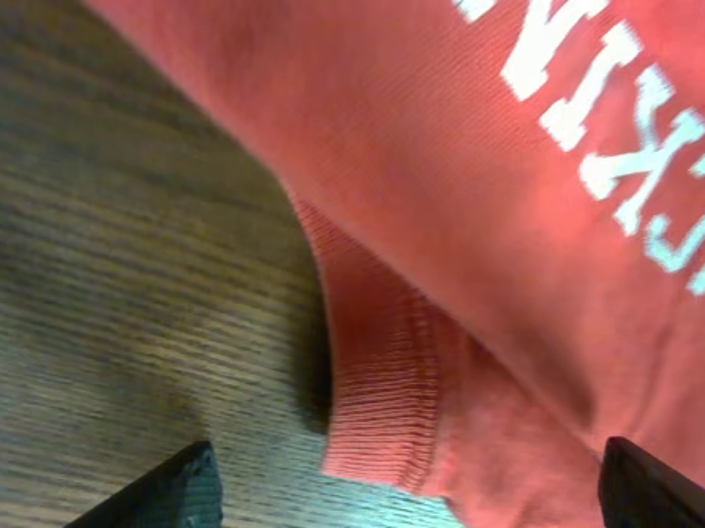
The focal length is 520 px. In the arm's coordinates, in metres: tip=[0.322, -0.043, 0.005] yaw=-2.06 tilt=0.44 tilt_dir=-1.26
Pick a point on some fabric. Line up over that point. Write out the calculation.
Fabric: at (596, 179)
Going straight down, the gripper lands at: (392, 440)
Offset right in the image: about 0.048 m
Offset up in the image: about 0.054 m
Image right, in the arm's axes = (cos(yaw), sin(yaw)) = (cos(-2.06), sin(-2.06)) = (-0.470, -0.883)
Image up, in the arm's axes = (-sin(yaw), cos(yaw)) = (0.883, -0.470)
Move = offset right * image right + offset up * image up = 0.048 * (-0.470, -0.883) + 0.054 * (0.883, -0.470) = (0.025, -0.068) m
Target = tip + move = (0.322, -0.043) + (0.025, -0.068) = (0.347, -0.111) m
Length of the move = sqrt(0.025^2 + (-0.068)^2) = 0.072 m
Lined up to begin with (within 0.02 m)? 0.072 >= 0.02, so no
